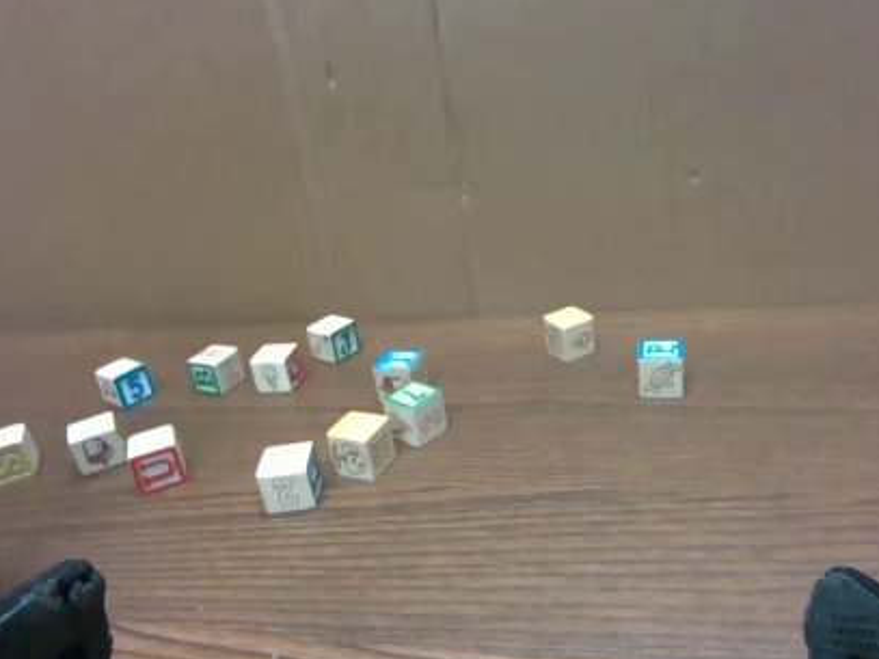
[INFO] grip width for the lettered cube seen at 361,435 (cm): 3.9
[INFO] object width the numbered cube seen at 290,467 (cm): 3.6
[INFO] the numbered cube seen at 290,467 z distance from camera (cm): 41.4
